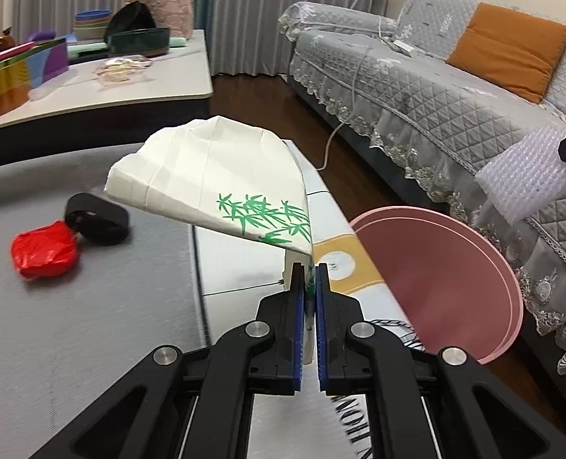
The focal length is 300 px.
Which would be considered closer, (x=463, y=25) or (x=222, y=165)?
(x=222, y=165)

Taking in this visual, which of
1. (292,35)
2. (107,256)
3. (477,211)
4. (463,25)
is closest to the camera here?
(107,256)

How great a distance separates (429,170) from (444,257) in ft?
1.069

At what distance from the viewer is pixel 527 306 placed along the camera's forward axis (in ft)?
1.332

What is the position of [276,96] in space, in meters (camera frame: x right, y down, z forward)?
(-0.048, -0.781, 1.626)

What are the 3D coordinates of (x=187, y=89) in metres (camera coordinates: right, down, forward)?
(-0.117, -0.161, 0.309)

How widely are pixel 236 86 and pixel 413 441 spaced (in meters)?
1.978

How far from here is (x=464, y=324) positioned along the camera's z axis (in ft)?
1.236

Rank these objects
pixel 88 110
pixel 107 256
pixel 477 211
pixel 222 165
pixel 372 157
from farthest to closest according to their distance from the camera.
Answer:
1. pixel 372 157
2. pixel 477 211
3. pixel 88 110
4. pixel 107 256
5. pixel 222 165

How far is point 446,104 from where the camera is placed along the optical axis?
1.827 ft

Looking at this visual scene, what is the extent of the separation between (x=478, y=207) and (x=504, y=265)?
0.859 feet

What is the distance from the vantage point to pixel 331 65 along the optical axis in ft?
3.471

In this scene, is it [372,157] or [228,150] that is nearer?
[228,150]

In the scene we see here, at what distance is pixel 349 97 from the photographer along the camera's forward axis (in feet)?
3.154

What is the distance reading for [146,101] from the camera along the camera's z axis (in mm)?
282

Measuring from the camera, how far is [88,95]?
29.0 centimetres

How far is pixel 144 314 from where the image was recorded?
0.659 feet

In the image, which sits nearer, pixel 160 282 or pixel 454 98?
pixel 160 282

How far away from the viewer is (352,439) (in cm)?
14.2

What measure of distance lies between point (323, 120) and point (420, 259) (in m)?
1.092

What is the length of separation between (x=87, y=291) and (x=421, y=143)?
73.5cm

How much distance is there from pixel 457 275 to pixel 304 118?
1.162 metres

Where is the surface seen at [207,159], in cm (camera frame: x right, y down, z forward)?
(-2.9, -2.6, 10.6)
